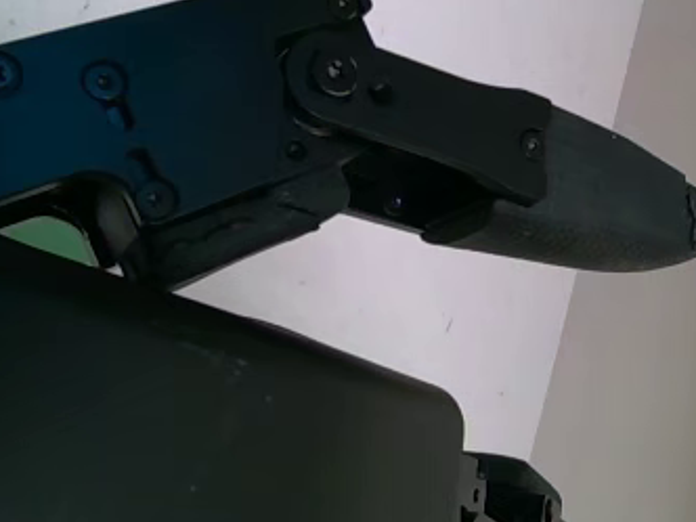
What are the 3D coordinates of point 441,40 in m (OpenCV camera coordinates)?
(0.051, -0.120, 0.441)

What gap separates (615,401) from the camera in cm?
67.1

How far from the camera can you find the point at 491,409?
56.2cm

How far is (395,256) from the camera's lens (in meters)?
0.432

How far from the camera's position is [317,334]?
0.386 meters

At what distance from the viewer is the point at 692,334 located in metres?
0.664

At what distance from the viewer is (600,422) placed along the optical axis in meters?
0.671

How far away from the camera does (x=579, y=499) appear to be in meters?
0.661

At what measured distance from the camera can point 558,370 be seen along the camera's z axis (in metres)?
0.696

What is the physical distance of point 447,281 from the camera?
0.484 metres
